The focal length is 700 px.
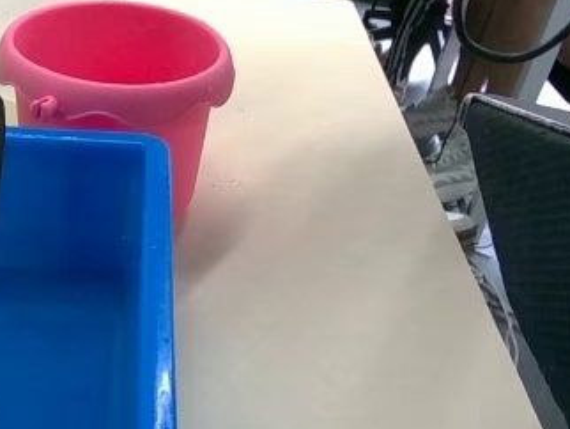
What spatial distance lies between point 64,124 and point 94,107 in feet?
0.051

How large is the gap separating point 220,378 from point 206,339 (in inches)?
0.84

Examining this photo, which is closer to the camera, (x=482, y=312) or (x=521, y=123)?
(x=521, y=123)

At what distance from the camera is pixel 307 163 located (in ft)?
1.363

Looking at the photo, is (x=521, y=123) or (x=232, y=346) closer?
(x=521, y=123)

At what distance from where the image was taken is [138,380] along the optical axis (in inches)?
7.03

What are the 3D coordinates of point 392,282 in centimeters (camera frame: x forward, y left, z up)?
(34.6, -5.0, -3.2)

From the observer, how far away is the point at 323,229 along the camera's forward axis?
0.370 meters

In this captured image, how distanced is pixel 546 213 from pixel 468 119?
0.024 m

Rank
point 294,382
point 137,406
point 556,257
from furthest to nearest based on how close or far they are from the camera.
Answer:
1. point 294,382
2. point 137,406
3. point 556,257

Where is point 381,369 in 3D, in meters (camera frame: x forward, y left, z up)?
(0.296, -0.038, -0.063)

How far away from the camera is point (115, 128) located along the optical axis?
11.01 inches

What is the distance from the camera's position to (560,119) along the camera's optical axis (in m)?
0.084

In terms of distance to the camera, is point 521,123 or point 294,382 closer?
point 521,123

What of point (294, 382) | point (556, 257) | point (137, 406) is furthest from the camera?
point (294, 382)

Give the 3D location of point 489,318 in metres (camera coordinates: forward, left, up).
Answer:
(0.336, -0.092, -0.047)

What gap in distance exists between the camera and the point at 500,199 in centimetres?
9.5

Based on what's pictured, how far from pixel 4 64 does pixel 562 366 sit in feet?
0.897

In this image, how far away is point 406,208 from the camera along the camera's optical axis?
0.397m

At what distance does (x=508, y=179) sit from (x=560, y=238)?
0.014m

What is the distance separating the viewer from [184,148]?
0.308 meters

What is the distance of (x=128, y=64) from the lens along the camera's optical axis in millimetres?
353
